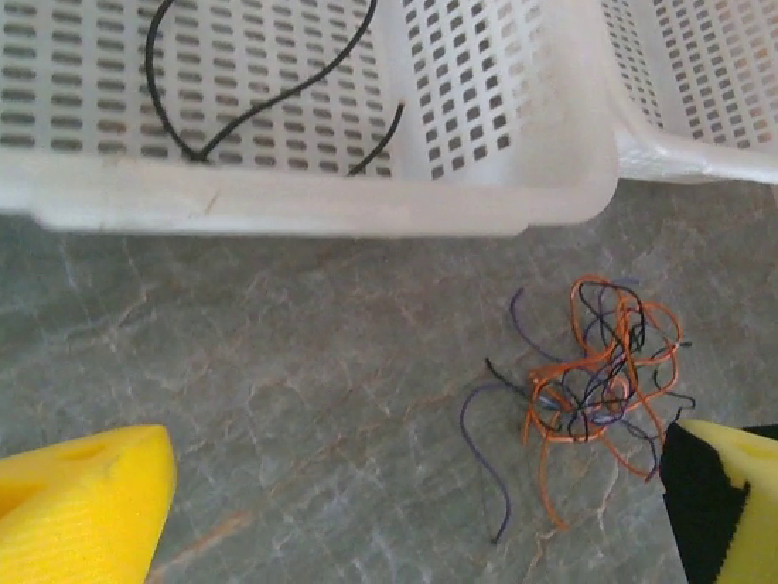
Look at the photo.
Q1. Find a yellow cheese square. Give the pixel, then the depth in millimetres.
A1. I can't see the yellow cheese square here.

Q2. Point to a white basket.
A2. (314, 195)

